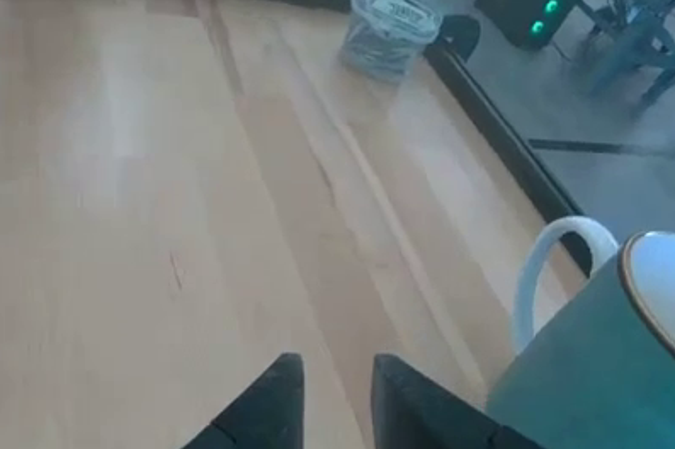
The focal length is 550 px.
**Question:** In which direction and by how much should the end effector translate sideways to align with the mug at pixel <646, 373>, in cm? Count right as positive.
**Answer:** 13.3

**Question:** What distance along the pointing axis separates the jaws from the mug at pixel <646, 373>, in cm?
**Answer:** 10.0

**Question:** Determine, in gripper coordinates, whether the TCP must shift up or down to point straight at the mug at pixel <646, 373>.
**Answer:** down

